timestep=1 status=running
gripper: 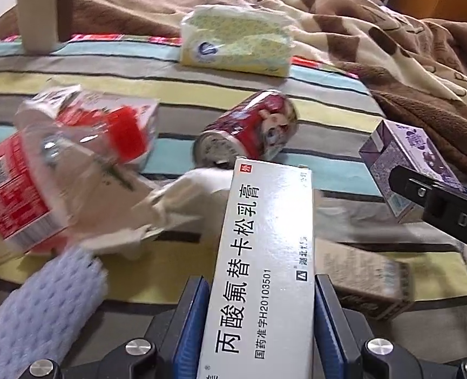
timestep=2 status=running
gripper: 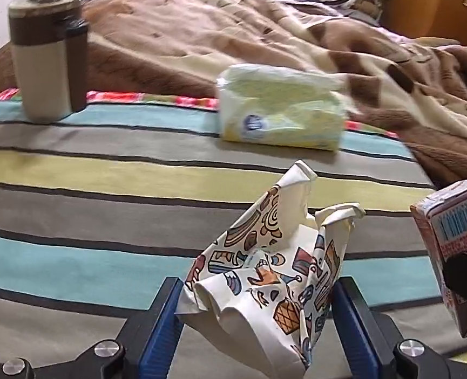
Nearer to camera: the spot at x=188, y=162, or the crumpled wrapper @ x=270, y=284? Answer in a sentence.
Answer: Between the spot at x=188, y=162 and the crumpled wrapper @ x=270, y=284, the lens is nearest to the crumpled wrapper @ x=270, y=284.
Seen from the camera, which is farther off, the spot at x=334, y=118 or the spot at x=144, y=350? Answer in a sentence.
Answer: Of the spot at x=334, y=118 and the spot at x=144, y=350, the more distant from the viewpoint is the spot at x=334, y=118.
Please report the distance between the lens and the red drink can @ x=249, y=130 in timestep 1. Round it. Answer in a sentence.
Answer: The camera is separated from the red drink can @ x=249, y=130 in timestep 1 by 22 cm.
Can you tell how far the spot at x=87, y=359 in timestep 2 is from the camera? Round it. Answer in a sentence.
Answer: The spot at x=87, y=359 in timestep 2 appears at a camera distance of 7 cm.
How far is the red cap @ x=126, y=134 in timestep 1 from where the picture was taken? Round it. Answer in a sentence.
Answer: The z-distance from the camera to the red cap @ x=126, y=134 in timestep 1 is 17 cm.
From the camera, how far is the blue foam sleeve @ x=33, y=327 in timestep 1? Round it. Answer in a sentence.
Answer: The blue foam sleeve @ x=33, y=327 in timestep 1 has a depth from the camera of 12 cm.
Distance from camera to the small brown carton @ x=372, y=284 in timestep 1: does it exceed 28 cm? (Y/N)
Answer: N
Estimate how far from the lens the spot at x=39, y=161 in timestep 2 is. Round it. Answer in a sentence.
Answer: Measured from the camera, the spot at x=39, y=161 in timestep 2 is 28 cm away.
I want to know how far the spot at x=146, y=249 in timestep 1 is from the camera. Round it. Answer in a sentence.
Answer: Seen from the camera, the spot at x=146, y=249 in timestep 1 lies at a depth of 20 cm.
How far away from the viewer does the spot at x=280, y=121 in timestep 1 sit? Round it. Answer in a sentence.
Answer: The z-distance from the camera to the spot at x=280, y=121 in timestep 1 is 25 cm.
